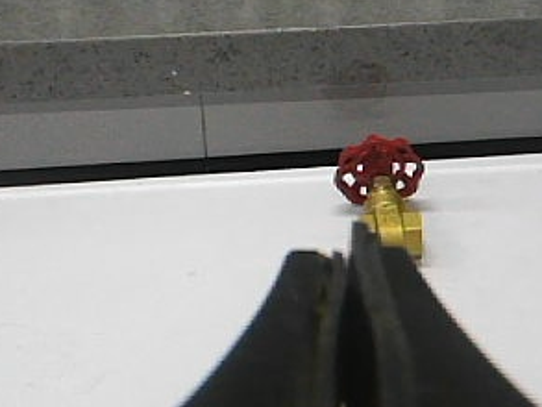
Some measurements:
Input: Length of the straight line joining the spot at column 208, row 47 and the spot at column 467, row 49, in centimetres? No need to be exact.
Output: 16 cm
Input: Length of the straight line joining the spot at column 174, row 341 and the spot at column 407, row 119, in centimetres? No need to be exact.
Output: 23 cm
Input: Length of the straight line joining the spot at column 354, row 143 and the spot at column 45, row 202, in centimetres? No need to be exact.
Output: 20 cm
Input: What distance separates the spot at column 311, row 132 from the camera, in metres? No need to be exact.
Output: It's roughly 0.59 m from the lens.
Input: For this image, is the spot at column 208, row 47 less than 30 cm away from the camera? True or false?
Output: false
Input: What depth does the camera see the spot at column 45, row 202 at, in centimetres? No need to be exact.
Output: Estimated at 58 cm.
